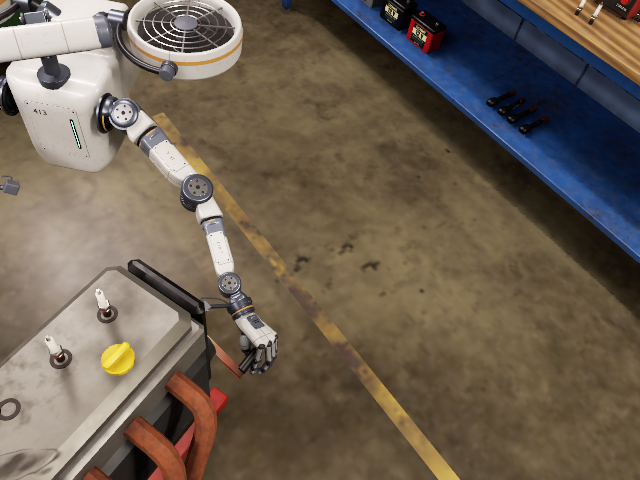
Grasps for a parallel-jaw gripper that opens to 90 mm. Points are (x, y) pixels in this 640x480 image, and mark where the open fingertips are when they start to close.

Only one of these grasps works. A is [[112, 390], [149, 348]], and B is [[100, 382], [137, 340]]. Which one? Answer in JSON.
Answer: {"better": "B", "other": "slips"}

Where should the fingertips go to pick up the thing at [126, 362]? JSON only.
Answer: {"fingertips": [[111, 353], [135, 372]]}

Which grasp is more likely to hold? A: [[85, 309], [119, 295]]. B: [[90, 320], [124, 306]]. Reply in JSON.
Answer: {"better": "A", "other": "misses"}

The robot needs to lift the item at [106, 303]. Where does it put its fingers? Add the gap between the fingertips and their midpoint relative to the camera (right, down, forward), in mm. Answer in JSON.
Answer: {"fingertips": [[86, 310], [119, 292]], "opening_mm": 57, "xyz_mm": [-353, 100, 902]}

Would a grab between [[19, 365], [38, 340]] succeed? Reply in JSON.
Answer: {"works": false, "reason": "misses"}

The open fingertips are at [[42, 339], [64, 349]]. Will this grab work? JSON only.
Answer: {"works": true}

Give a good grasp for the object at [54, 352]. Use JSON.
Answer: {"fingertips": [[42, 353], [63, 340]]}

